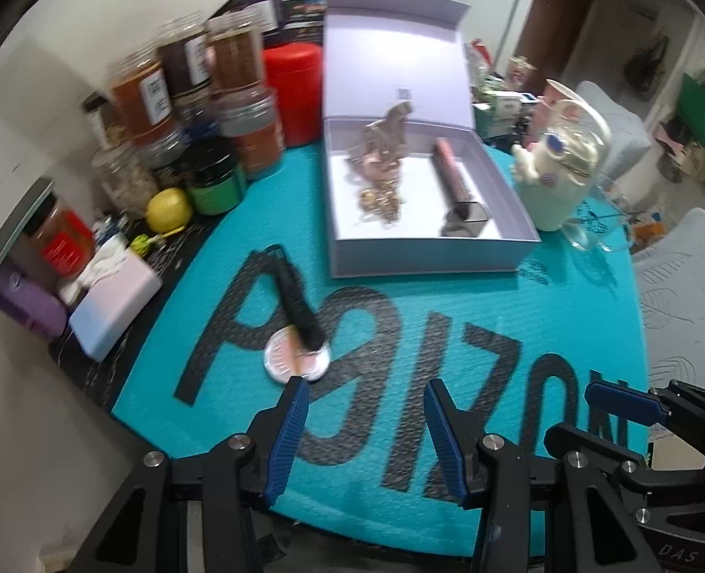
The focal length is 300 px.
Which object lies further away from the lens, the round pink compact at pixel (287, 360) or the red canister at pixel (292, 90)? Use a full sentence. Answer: Between the round pink compact at pixel (287, 360) and the red canister at pixel (292, 90), the greater distance from the camera belongs to the red canister.
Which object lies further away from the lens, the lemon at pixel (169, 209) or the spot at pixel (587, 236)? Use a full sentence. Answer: Between the lemon at pixel (169, 209) and the spot at pixel (587, 236), the greater distance from the camera belongs to the spot at pixel (587, 236).
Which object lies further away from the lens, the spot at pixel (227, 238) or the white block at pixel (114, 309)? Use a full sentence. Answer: Between the spot at pixel (227, 238) and the white block at pixel (114, 309), the greater distance from the camera belongs to the spot at pixel (227, 238).
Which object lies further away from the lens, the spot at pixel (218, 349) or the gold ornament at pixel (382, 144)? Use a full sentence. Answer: Between the spot at pixel (218, 349) and the gold ornament at pixel (382, 144), the greater distance from the camera belongs to the gold ornament at pixel (382, 144).
